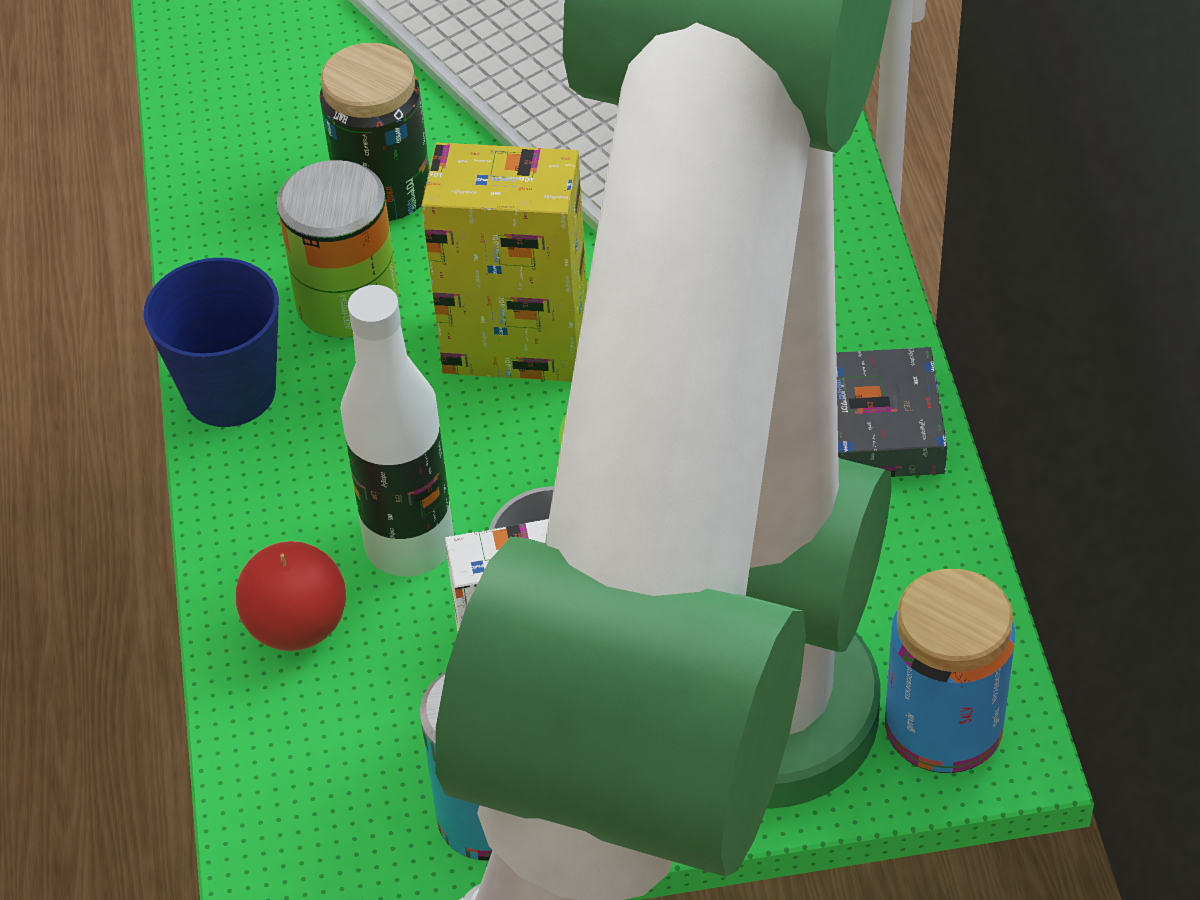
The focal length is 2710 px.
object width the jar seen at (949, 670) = 0.07m.
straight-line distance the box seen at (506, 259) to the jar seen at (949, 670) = 0.43m.
